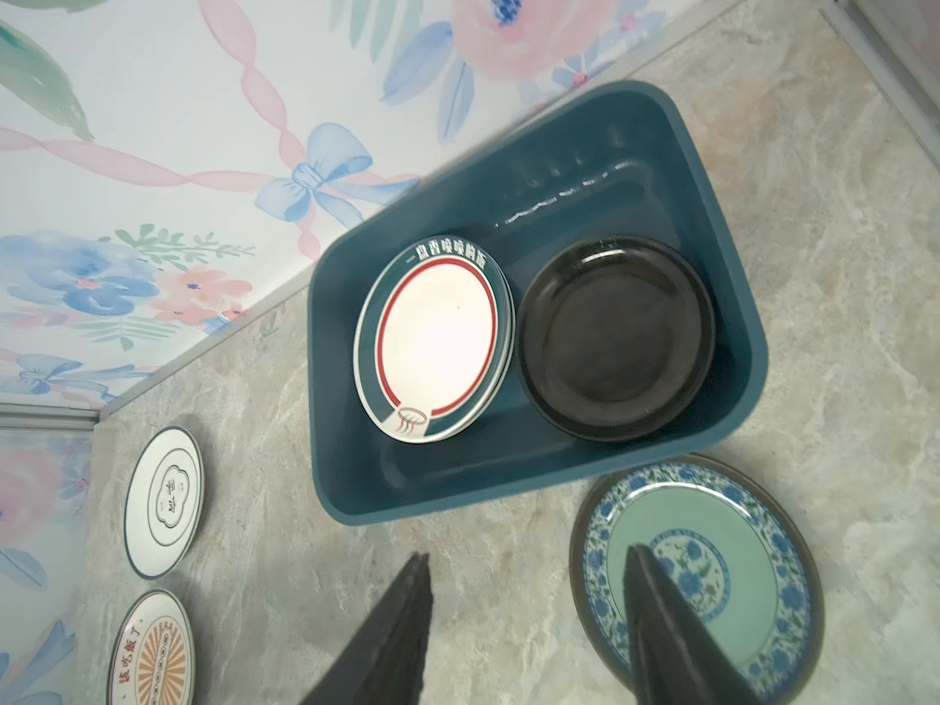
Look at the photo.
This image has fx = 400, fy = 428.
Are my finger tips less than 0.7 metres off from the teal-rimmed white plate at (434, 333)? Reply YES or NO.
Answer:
YES.
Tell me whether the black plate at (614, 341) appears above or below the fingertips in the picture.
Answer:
Above.
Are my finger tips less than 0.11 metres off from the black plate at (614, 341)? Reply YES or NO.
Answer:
NO.
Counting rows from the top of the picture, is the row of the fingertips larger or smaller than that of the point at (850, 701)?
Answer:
Smaller.
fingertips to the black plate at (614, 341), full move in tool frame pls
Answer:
Right: 0.067 metres; down: 0.041 metres; forward: 0.215 metres.
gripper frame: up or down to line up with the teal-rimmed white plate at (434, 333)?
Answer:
Down.
